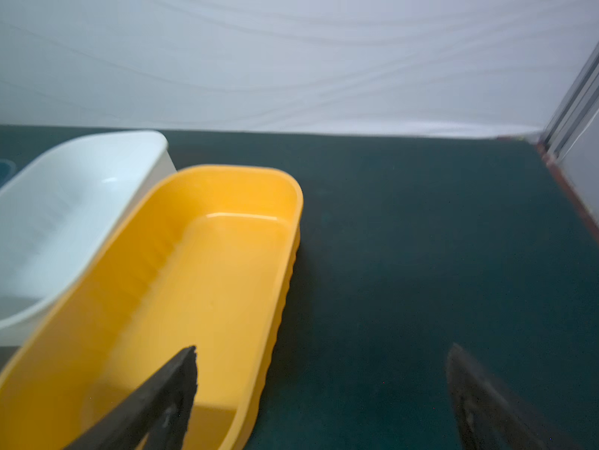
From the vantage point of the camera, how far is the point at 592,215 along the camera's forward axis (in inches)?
10.30

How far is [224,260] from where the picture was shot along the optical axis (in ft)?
0.938

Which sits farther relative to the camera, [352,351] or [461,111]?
[461,111]

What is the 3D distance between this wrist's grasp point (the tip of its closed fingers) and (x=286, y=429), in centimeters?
13.3

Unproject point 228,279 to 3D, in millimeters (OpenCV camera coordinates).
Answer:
(-72, 52, 271)

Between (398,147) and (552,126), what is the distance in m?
0.244

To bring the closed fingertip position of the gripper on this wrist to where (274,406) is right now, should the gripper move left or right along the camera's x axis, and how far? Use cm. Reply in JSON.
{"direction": "left", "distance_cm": 2.5}

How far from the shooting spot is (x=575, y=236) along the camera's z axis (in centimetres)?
24.7

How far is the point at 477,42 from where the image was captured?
309 millimetres

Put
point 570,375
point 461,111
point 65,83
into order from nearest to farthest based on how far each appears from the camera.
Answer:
point 570,375 < point 461,111 < point 65,83

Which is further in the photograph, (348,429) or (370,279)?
(370,279)

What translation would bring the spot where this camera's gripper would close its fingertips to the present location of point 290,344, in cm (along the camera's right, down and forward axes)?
(-1.4, 5.0, 12.9)

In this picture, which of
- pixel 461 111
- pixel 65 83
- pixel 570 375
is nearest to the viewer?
pixel 570 375

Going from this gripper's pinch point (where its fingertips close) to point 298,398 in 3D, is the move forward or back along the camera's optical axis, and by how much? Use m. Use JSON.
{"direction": "forward", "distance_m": 0.104}

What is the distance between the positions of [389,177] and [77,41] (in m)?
0.533

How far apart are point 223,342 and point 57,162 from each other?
32.0 centimetres

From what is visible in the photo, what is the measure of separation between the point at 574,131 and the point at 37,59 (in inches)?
34.42

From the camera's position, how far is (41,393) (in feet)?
0.618

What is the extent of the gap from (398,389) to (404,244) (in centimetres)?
13.3

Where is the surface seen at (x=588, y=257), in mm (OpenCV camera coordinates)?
(296, 31, 232)

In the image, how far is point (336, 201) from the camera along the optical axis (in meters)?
0.323

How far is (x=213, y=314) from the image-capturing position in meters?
0.250

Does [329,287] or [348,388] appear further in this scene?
[329,287]

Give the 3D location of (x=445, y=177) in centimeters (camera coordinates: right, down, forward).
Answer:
(20.1, -6.1, 32.6)

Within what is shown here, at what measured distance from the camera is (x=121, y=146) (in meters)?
0.366

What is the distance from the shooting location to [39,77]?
1.618 ft

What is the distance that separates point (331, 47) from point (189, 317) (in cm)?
36.8
